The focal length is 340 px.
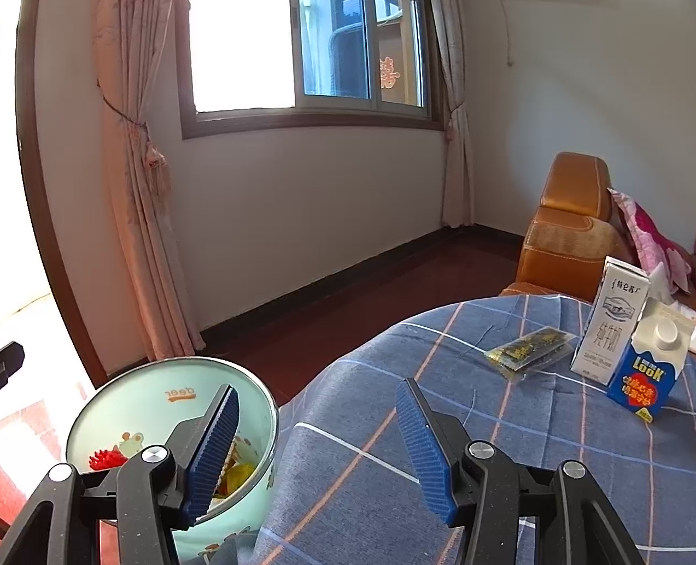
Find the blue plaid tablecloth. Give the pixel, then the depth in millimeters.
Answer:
[550,432], 243 millimeters

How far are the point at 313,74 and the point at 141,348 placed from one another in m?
1.430

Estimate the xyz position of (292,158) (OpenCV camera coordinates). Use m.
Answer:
(-0.227, -0.534, 1.370)

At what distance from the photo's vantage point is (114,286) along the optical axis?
917 millimetres

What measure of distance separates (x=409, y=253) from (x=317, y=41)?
1.441 m

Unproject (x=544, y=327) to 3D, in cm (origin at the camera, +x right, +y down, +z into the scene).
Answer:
(25.6, 5.3, 38.1)

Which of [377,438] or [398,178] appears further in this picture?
[398,178]

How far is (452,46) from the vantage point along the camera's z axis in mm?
1862

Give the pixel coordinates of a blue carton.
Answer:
(649, 366)

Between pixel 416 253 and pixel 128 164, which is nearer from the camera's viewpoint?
pixel 128 164

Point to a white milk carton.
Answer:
(611, 322)

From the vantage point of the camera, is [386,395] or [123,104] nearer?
[386,395]

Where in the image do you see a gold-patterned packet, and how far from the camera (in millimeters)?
(529, 352), 321 millimeters

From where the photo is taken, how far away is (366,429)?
0.253 meters

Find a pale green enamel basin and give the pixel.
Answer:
[165, 399]

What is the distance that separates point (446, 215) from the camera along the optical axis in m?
2.485

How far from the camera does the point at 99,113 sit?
0.716 metres

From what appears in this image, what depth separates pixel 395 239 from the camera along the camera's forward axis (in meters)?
2.127

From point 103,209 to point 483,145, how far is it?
2.450 metres

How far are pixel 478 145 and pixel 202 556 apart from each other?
2725mm

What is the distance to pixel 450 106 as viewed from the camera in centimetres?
212.1

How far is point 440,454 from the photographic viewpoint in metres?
0.075
